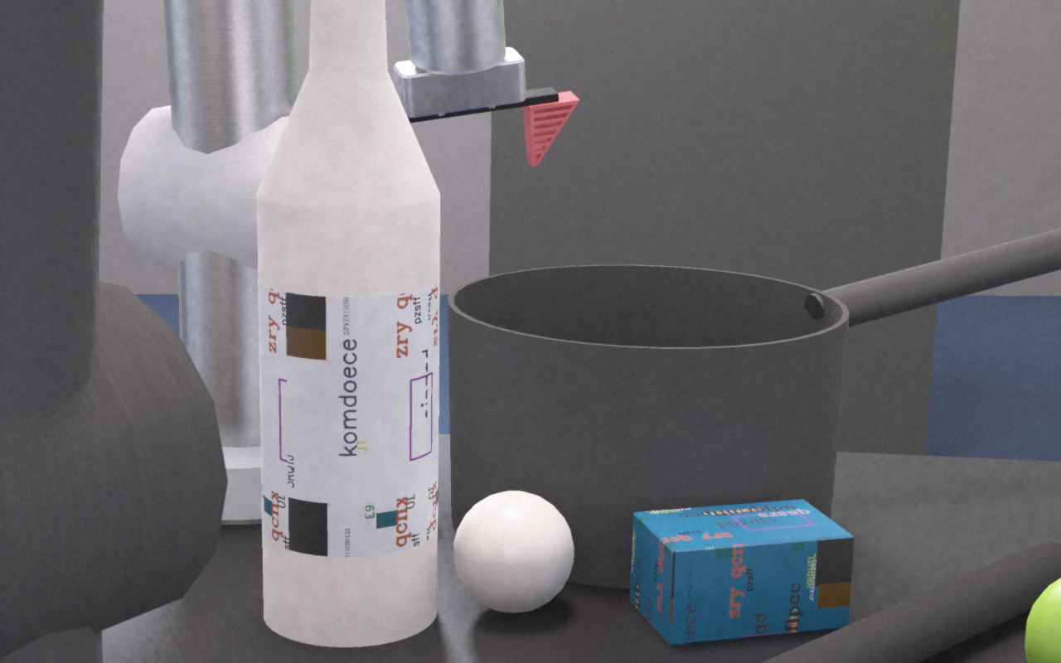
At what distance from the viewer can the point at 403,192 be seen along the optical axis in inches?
26.56

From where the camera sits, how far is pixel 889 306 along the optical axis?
88.2 centimetres

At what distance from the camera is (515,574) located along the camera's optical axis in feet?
2.360

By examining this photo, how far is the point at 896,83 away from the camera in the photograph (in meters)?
2.521

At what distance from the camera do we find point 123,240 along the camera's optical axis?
4.317 meters

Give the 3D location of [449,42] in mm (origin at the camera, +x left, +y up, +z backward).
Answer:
(51, 181, -1055)

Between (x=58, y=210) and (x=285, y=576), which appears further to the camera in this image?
(x=285, y=576)

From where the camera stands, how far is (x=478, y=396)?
0.799 meters

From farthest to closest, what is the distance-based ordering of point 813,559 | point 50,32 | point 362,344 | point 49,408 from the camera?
point 813,559, point 362,344, point 49,408, point 50,32

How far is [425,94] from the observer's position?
42.48 inches

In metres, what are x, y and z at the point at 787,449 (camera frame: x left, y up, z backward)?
(-0.119, -0.055, -0.782)

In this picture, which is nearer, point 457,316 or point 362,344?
point 362,344

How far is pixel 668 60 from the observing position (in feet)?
8.344

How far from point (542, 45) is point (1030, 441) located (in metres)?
1.306

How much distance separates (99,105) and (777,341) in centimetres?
40.8

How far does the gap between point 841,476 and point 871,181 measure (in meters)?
1.674

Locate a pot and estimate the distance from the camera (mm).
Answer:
[669, 402], 754 mm

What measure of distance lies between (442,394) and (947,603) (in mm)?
2770

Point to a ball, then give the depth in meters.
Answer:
[513, 552], 0.718 meters
